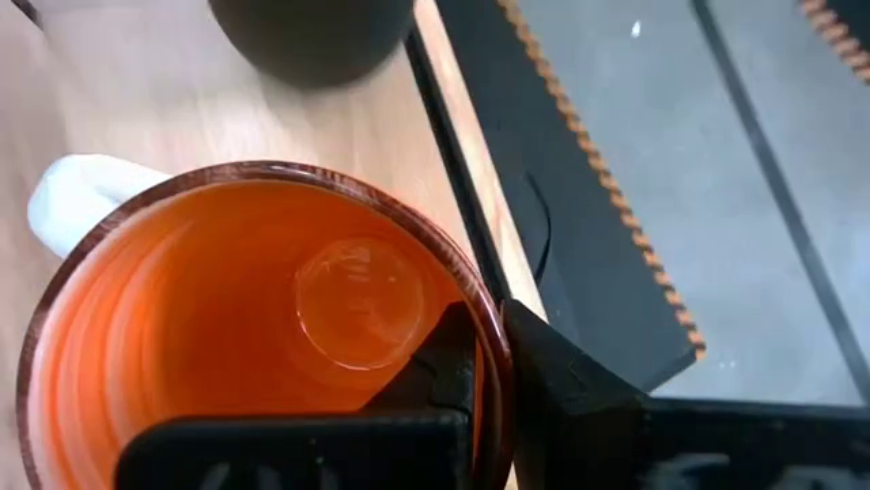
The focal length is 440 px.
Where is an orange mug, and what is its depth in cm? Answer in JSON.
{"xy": [246, 298], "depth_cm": 13.3}
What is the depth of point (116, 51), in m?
0.25
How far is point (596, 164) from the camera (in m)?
1.29
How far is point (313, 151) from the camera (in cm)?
25.7
